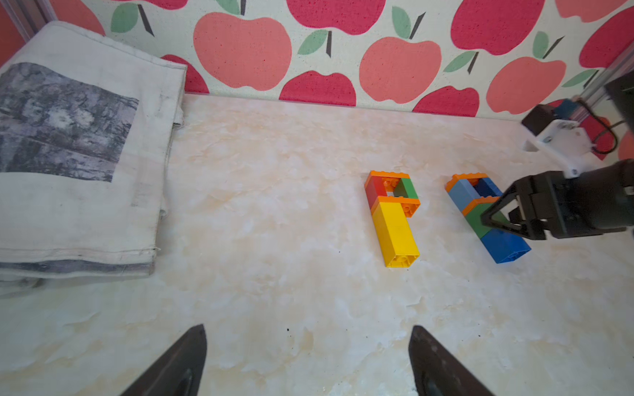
1. How far is the surface at (x=569, y=31) from where the picture was taken in cm?
55.5 cm
2. Given the surface at (x=82, y=198) and the surface at (x=540, y=148), return the one closer to the camera.
the surface at (x=82, y=198)
3. Given the surface at (x=297, y=95) and the surface at (x=221, y=19), return the one closer to the camera.
the surface at (x=221, y=19)
4. Does the surface at (x=255, y=185) lie beyond 68 cm of the camera?
no
5. What's the camera's distance to the surface at (x=311, y=28) in cm?
46.0 cm
6. Tell me the distance between the surface at (x=82, y=198) and the surface at (x=311, y=28). Answer in cm.
43.8 cm
